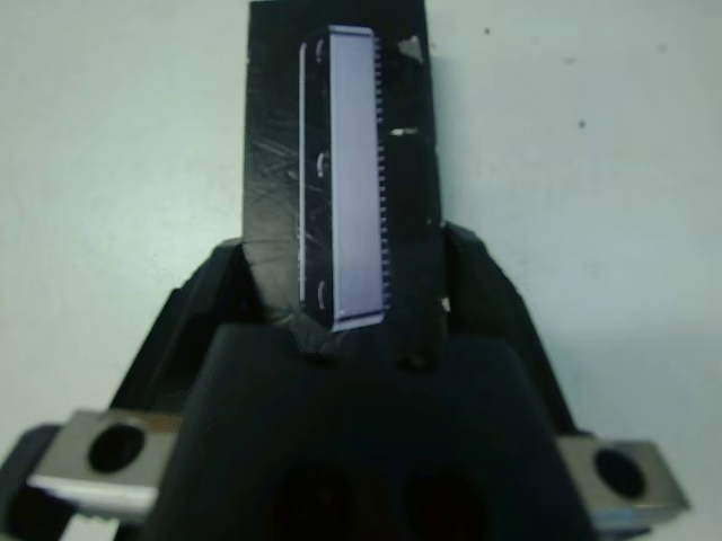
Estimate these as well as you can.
- Estimate the real-world distance between the point at (420, 88) and the shiny greyish strip seen at (351, 182). [cm] Roughly is fine.
= 4
- Which one is more in the foreground, the point at (128, 205) or the shiny greyish strip seen at (351, 182)?
= shiny greyish strip seen at (351, 182)
- distance from camera to the point at (710, 384)? [cm] Roughly is fine.
= 11
- What's the as-the-crow-flies distance from the point at (345, 37) to the point at (58, 327)? [cm] Roughly is fine.
= 15
- How far would I have to move to get from the point at (128, 205) to the point at (710, 384) in a straight line? [cm] Roughly is fine.
= 22
- Camera-to-point at (58, 327) range? [cm] Roughly is fine.
= 13
- Tell me the distance between the camera and the point at (477, 20). [cm] Roughly is fine.
= 12
